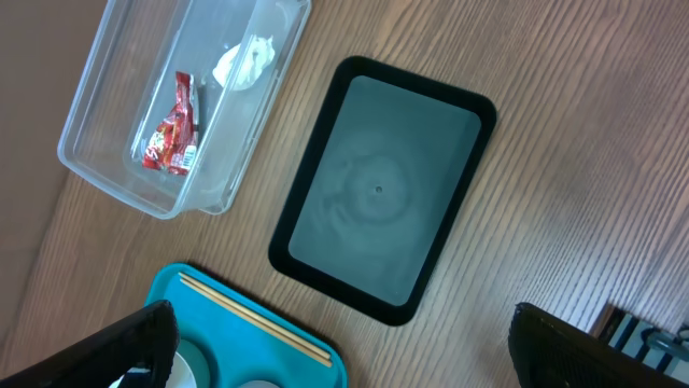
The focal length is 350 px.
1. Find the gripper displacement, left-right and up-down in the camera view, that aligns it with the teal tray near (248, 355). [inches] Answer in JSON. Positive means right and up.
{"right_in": -5.1, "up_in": -12.8}
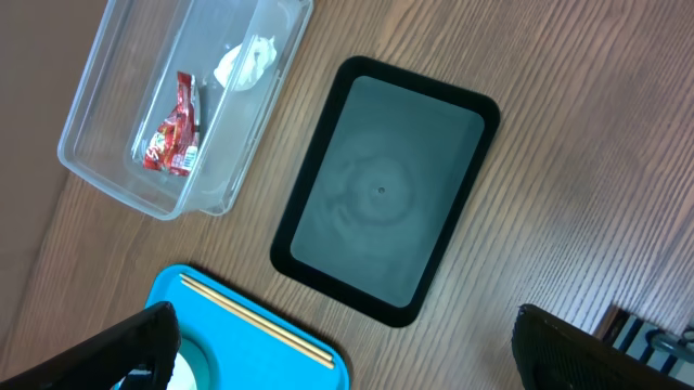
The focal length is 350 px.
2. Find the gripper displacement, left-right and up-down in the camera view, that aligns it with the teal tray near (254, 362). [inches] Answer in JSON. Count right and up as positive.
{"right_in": -4.8, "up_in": -13.0}
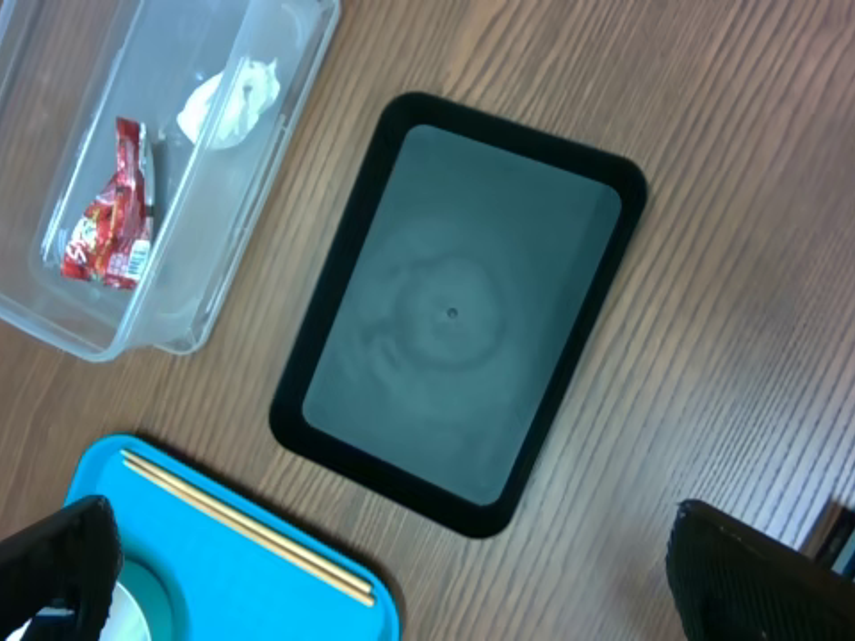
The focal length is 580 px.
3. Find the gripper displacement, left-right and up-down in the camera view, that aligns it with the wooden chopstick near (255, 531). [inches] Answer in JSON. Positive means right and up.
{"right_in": -4.3, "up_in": -10.9}
